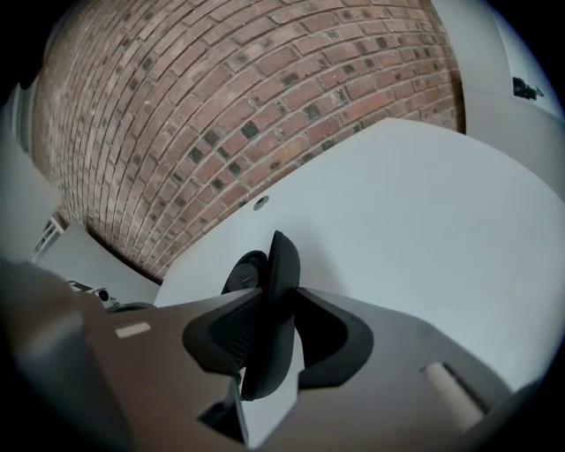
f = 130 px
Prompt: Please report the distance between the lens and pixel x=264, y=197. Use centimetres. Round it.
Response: Its depth is about 39 centimetres.

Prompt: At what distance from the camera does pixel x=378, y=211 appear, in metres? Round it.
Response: It's about 0.15 metres away.

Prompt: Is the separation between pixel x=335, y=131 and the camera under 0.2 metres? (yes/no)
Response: No

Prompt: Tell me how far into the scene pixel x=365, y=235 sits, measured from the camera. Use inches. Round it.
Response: Its depth is about 6 inches.

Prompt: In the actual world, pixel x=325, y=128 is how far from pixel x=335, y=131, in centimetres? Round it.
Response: Roughly 4 centimetres.

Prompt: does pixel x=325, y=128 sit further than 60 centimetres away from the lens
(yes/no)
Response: No

